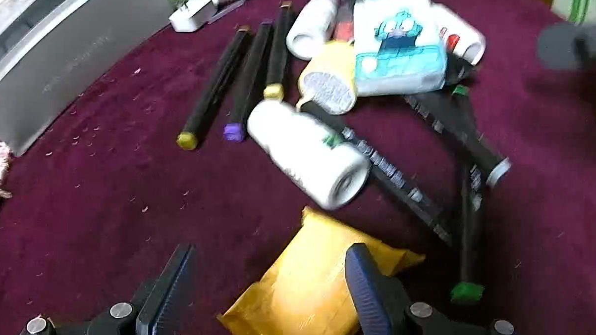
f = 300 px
Would a leftward swipe starting at the teal tissue pack, as seen by the camera, head toward the white bottle at pixel (309, 154)? Format: JSON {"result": "yes"}
After mirroring the image top-to-bottom, is the teal tissue pack on the right or left side? Format: JSON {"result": "right"}
From which side should air be blown at the grey box at pixel (69, 57) to move it away from the photo's middle, right or left? Format: JSON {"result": "right"}
